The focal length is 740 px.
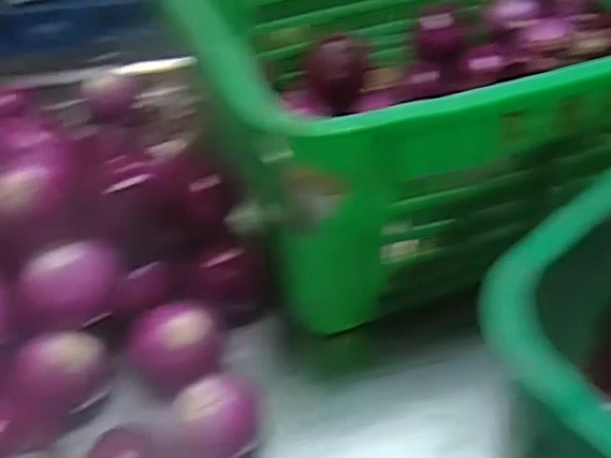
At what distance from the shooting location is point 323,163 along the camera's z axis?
55.9 cm

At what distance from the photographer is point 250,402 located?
0.65 meters

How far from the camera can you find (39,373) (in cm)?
65.5

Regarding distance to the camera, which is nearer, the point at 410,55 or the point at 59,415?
the point at 59,415

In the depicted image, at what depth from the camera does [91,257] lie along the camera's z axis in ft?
2.18

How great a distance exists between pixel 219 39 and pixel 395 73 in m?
0.34

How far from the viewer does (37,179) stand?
2.095ft

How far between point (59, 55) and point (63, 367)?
5.570ft

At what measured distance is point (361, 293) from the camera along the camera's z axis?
67.5 cm

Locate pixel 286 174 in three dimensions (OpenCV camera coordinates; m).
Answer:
(-0.014, -0.042, 0.564)

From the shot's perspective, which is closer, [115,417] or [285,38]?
[115,417]

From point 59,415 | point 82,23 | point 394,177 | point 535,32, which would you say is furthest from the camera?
point 82,23

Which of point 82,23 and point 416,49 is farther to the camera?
point 82,23

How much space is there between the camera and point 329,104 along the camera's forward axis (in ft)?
2.99

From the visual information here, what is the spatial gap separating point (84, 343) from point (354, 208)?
0.27 m

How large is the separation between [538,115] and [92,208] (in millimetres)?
400

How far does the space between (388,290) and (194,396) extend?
0.631ft

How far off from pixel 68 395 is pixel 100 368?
3.5 centimetres

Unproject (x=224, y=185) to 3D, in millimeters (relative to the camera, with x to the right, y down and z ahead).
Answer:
(-79, -44, 739)

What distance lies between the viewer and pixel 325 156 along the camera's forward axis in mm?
553

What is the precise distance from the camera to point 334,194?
585 mm

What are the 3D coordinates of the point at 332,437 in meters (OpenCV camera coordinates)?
(0.027, 0.200, 0.712)

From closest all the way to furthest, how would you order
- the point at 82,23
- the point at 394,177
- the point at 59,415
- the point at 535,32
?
the point at 394,177, the point at 59,415, the point at 535,32, the point at 82,23
